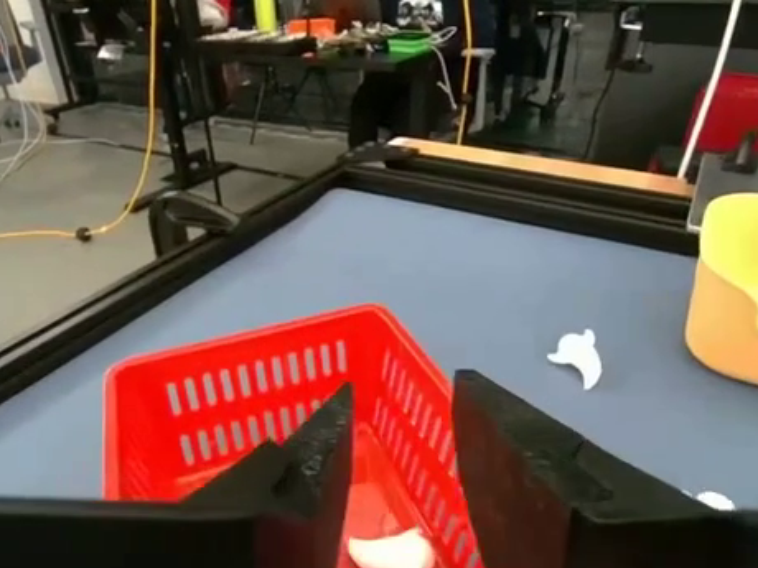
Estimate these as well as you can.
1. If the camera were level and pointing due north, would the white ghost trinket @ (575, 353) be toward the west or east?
East.
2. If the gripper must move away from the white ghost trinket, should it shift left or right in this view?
Left.
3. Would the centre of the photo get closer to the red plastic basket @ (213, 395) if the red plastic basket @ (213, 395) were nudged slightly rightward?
Yes.
